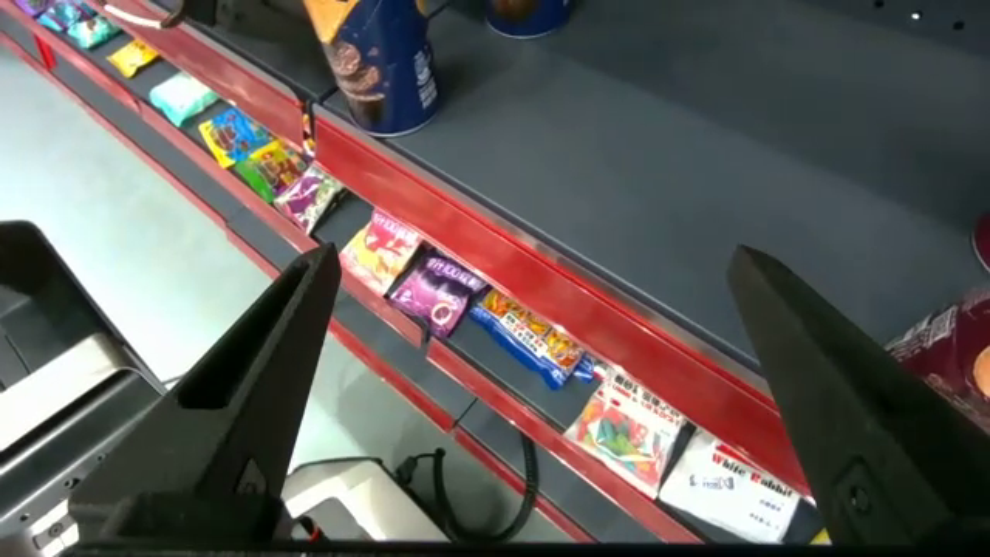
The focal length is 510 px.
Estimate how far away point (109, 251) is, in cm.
149.7
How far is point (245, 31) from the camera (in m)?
0.427
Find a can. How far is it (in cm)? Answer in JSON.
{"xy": [368, 30], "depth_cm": 27.0}
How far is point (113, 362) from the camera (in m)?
0.422
